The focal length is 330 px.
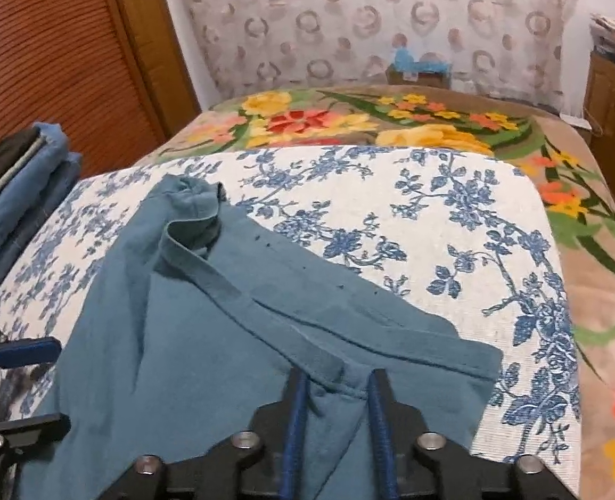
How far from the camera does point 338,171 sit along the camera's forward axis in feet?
0.770

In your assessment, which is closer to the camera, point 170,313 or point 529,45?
point 170,313

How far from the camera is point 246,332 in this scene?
14.6 centimetres

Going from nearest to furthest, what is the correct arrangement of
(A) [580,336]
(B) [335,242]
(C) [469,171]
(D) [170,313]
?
(D) [170,313], (B) [335,242], (C) [469,171], (A) [580,336]

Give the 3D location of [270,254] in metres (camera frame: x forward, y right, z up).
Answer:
(0.185, -0.021, -0.002)

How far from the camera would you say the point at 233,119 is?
1.147 meters

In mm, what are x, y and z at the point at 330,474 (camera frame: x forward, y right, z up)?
(98, 7, -80)

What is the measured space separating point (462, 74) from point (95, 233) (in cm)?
186.7

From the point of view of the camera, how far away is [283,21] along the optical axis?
1.592 metres

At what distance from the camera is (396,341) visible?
0.129m

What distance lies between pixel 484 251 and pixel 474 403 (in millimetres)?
88

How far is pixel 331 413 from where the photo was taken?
0.111 m

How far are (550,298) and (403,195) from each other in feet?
0.362

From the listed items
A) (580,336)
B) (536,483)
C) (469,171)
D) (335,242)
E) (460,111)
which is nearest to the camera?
(536,483)

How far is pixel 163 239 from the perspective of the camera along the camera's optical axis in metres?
0.174

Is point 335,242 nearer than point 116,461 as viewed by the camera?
No

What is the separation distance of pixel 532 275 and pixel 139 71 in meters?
1.411

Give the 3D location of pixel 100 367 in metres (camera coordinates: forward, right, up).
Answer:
(0.138, -0.109, -0.056)

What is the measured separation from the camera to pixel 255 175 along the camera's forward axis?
256 millimetres

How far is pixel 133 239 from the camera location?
0.589 ft

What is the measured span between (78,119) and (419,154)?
3.692 ft

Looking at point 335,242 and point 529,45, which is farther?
point 529,45

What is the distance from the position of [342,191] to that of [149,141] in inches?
49.30
